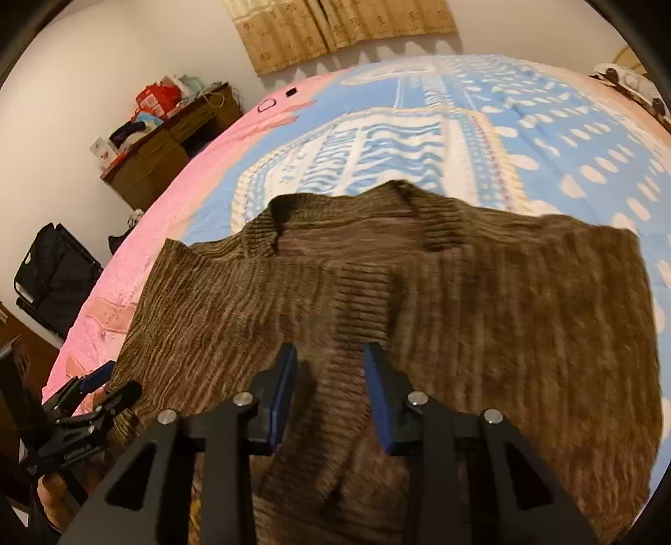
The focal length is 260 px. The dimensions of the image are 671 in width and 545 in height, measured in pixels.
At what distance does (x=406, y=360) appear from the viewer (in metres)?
0.113

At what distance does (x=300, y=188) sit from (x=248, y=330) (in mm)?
165

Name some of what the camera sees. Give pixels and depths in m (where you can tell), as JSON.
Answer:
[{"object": "sweater", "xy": [524, 327], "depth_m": 0.095}, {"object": "black bag", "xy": [50, 276]}]

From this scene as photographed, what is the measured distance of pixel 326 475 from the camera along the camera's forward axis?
8.6 cm

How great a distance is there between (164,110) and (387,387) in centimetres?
237.0

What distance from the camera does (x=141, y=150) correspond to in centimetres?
109.0

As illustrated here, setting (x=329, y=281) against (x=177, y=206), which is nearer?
(x=329, y=281)

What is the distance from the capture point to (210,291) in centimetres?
19.9

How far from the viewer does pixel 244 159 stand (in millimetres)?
382

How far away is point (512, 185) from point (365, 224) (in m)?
0.132

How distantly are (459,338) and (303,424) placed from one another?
0.082 metres

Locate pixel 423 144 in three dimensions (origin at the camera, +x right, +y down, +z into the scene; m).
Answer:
(0.102, -0.151, 0.230)

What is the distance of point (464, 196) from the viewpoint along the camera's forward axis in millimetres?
170

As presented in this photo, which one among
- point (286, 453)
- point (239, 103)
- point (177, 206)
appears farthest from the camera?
point (239, 103)

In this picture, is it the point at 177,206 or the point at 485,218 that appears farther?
the point at 177,206

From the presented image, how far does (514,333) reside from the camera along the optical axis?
0.315ft

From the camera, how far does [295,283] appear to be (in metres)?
0.158

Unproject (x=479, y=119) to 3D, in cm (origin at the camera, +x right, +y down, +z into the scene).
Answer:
(19.5, -21.4, 23.5)
